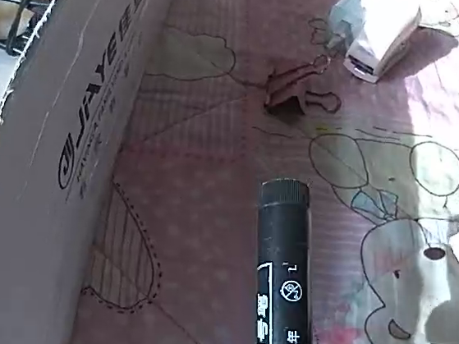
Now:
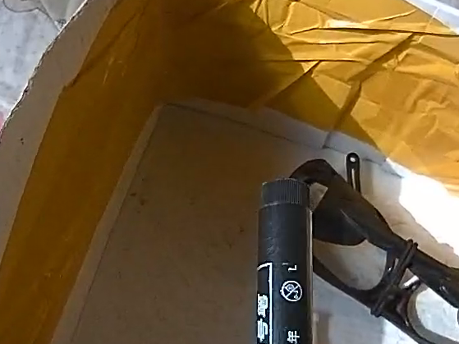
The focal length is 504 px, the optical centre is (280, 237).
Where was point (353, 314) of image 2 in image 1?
out of view
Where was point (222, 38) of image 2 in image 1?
out of view
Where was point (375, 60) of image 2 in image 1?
out of view
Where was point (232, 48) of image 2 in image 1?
out of view
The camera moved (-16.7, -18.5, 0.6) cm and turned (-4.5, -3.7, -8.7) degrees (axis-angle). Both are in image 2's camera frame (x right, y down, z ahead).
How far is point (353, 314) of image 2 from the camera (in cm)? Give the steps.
In image 1: out of view, so can't triangulate
Estimated depth ≈ 24.3 cm
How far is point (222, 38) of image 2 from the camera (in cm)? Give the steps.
In image 1: out of view, so can't triangulate
Estimated depth ≈ 20.8 cm
